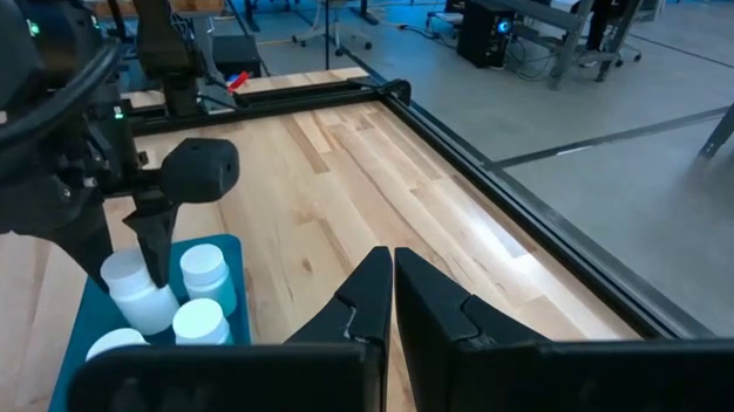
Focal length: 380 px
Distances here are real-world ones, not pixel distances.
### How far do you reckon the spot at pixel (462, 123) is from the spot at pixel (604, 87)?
5.3 feet

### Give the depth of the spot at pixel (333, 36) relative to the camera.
12.7 feet

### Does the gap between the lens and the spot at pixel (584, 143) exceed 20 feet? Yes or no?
no

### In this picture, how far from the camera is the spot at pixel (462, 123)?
8.5 feet

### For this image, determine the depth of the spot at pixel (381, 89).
2.5 feet

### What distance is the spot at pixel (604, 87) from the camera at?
10.8 feet

